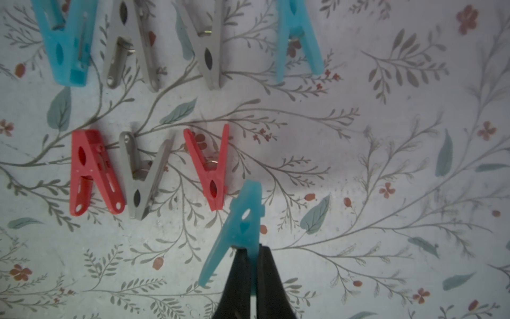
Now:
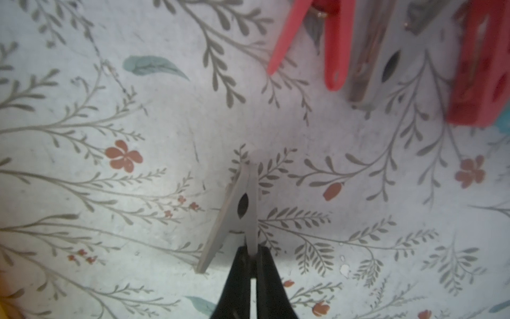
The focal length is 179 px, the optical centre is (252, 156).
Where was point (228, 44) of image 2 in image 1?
[59, 201]
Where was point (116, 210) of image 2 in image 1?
[24, 304]
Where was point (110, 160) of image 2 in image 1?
[14, 276]
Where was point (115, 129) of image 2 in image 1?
[12, 259]
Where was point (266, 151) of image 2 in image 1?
[103, 249]
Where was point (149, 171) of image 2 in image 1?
[37, 277]
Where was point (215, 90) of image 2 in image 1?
[61, 225]
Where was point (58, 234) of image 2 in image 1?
out of view
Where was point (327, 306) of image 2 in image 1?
out of view
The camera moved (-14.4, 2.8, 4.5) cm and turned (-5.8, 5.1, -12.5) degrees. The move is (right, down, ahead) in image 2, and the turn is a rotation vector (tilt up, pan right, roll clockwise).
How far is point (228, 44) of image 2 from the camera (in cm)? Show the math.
Same point in image 1: (59, 201)
Lens distortion: small, but non-square pixels can throw off triangulation
Estimated depth ≈ 7.2 cm
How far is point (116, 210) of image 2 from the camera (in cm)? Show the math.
Same point in image 1: (24, 304)
Lens distortion: small, but non-square pixels can throw off triangulation
Estimated depth ≈ 8.7 cm
